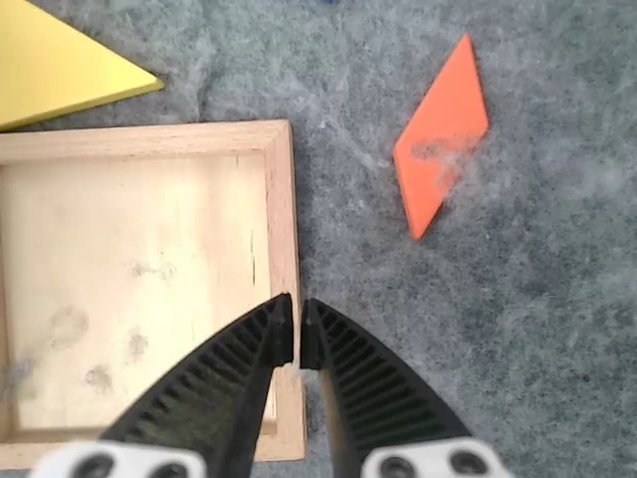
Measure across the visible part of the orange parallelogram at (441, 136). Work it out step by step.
Physical size ≈ 2.5 cm
Edge pixels: (411, 118), (468, 153)
Apparent size = √((468 - 411)² + (153 - 118)²) = 67 px
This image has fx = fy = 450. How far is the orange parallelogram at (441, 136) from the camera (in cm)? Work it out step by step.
Depth = focal length · physical size / apparent size = 450 · 2.5 / 67 = 16.8 cm
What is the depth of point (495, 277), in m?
0.171
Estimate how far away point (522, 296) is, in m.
0.171
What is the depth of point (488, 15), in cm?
16.9
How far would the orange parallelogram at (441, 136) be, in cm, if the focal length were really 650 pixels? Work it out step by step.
Depth = focal length · physical size / apparent size = 650 · 2.5 / 67 = 24.3 cm
